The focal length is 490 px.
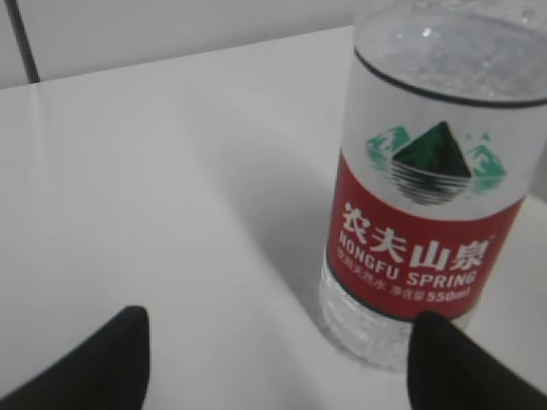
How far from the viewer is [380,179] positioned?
0.144m

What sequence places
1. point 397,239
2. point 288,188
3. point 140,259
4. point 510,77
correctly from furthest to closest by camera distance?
point 288,188
point 140,259
point 397,239
point 510,77

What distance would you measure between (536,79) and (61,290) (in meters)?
0.198

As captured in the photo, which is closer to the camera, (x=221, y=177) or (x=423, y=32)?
(x=423, y=32)

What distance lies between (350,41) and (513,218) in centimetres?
33.7

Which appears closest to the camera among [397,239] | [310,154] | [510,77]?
[510,77]

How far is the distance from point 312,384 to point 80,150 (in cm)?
20.6

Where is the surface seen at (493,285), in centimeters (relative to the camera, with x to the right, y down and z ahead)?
(10.0, 3.7, 22.7)

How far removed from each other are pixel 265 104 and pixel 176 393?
227 mm

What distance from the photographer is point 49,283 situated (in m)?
0.223

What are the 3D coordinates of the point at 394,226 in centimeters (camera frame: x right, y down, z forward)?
(3.7, 0.6, 15.0)

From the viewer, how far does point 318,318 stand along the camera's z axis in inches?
8.29

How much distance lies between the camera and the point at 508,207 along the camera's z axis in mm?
144

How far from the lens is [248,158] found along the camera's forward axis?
304mm

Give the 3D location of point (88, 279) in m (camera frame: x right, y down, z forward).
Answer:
(-0.084, 0.034, 0.226)

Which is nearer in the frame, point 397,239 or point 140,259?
point 397,239

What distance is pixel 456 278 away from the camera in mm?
159

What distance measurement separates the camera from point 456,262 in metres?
0.153

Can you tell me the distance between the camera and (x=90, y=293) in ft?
0.718

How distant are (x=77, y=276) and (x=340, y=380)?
4.94 inches

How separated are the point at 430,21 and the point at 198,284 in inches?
5.88

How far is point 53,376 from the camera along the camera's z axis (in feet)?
0.279

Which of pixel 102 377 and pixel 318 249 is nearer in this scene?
pixel 102 377
